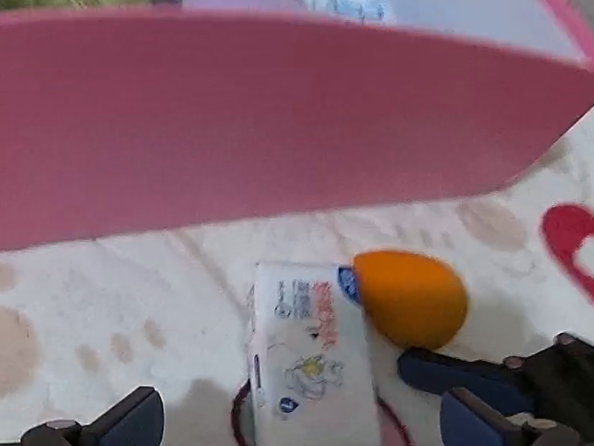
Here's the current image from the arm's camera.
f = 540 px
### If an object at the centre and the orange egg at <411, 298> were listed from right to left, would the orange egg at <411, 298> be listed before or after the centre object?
Before.

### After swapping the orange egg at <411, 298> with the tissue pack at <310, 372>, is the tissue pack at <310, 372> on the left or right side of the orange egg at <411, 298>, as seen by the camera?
Right.

